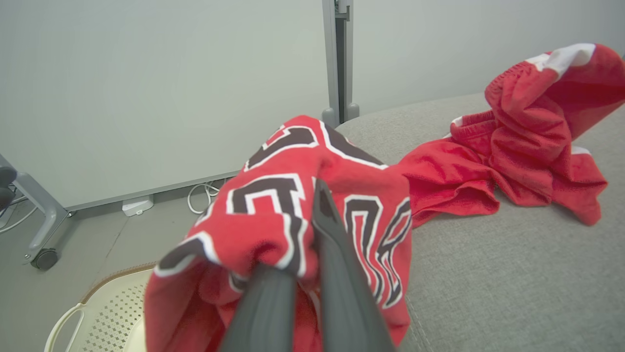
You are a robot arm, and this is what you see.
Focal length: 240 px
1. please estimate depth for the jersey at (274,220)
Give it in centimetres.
approximately 6.6cm
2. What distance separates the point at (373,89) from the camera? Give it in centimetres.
approximately 73.0cm
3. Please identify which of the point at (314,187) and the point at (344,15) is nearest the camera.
the point at (314,187)
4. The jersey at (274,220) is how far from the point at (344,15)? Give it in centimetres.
approximately 67.6cm
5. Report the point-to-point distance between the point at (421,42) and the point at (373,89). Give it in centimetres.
approximately 17.6cm
